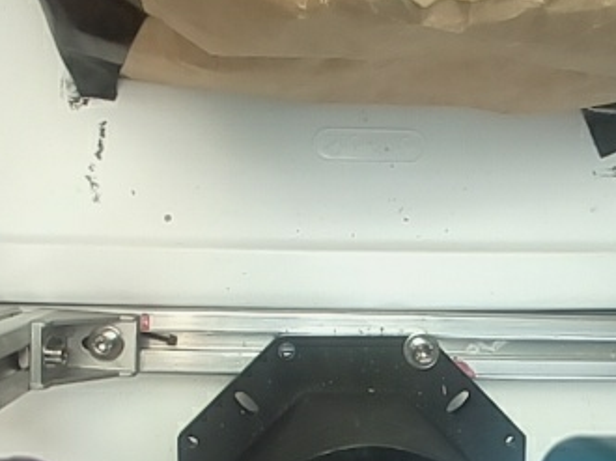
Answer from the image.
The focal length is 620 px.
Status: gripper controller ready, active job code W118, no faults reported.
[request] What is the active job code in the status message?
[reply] W118
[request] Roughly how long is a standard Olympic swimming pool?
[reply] An Olympic swimming pool is 50 metres long.
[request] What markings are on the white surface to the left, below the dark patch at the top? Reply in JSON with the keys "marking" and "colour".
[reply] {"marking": "small scuffs or smudges", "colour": "black"}
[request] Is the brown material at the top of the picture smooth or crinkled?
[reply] Crinkled
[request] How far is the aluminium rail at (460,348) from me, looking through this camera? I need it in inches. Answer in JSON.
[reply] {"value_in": 11.3}
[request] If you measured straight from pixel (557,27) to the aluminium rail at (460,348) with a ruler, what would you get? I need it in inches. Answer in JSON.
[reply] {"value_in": 6.7}
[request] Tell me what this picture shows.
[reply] A white surface with crinkled brown material at the top, and a silver metal rail below it with a corner bracket on the left and a black angular plate in front.
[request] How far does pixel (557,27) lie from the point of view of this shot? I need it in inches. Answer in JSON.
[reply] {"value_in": 6.0}
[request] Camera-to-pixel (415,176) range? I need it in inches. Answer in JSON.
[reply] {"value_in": 11.4}
